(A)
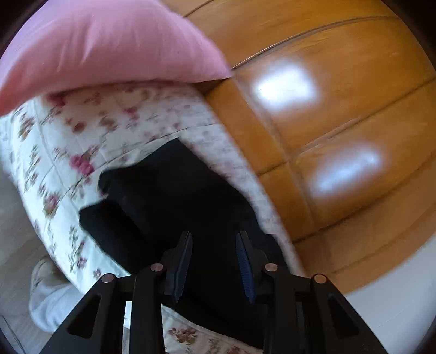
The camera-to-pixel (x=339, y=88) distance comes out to 15.8 inches.
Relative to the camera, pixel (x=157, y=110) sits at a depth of 10.8 inches.
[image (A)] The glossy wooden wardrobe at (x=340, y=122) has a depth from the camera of 17.9 inches.
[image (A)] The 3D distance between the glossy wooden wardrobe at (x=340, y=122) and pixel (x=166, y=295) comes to 27.3 inches.
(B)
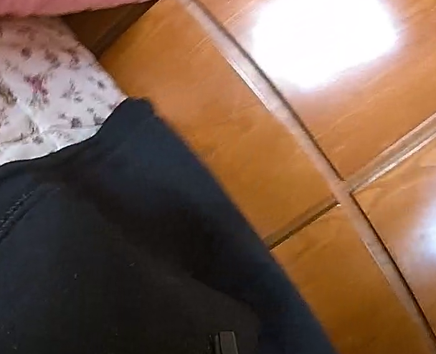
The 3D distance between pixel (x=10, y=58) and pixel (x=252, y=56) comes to 11.9 inches.
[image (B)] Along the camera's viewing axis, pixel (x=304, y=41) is 18.7 inches out.
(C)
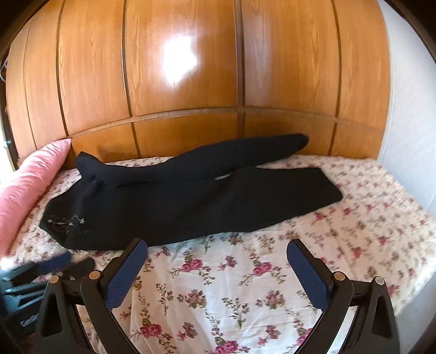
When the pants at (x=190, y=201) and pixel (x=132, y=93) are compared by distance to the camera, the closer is the pants at (x=190, y=201).
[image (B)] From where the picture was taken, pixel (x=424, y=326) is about 20.7 inches away.
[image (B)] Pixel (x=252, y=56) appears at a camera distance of 19.3 inches.
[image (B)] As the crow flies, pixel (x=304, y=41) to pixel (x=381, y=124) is 5.9 inches.
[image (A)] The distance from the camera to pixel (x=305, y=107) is 18.9 inches.
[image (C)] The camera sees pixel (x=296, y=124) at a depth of 20.9 inches.
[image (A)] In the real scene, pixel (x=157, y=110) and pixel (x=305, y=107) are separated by 19.6 inches, point to point.
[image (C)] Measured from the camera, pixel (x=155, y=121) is 21.0 inches away.
